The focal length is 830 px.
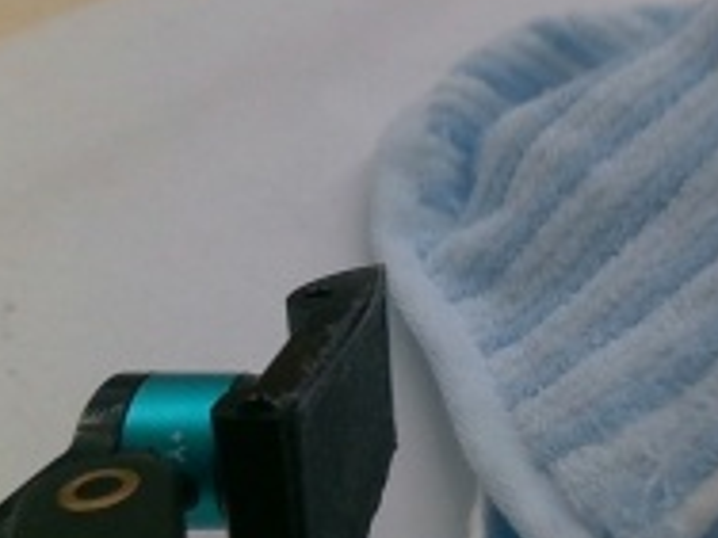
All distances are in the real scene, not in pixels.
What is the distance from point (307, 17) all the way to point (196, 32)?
0.114 feet

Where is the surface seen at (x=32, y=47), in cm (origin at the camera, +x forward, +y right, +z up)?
(27.0, -9.4, 6.5)

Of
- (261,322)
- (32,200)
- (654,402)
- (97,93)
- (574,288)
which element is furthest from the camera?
(97,93)

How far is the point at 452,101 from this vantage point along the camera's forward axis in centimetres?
22.1

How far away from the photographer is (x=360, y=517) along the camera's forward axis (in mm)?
86

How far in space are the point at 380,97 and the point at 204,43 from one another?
5.9 cm

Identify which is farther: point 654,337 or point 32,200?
point 32,200

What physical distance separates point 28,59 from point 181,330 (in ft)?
0.38

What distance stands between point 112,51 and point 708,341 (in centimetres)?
19.7

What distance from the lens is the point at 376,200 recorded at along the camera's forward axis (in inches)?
8.54

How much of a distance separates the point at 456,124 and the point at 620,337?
0.08 m

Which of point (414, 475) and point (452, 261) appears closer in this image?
point (414, 475)

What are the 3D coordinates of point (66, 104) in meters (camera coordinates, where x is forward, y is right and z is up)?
(0.253, -0.079, 0.045)

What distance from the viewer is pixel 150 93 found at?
10.08 inches

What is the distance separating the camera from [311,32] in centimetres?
27.7

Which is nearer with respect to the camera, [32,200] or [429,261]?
[429,261]

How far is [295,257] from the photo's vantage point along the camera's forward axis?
0.698ft

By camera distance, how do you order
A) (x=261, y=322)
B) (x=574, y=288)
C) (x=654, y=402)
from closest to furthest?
(x=654, y=402) < (x=574, y=288) < (x=261, y=322)

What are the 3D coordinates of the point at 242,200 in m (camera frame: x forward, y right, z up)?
(0.227, -0.029, 0.018)

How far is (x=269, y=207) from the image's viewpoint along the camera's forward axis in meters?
0.23

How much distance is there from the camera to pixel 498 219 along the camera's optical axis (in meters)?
0.19

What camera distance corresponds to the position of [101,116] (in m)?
0.25

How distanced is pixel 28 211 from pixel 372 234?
85 millimetres
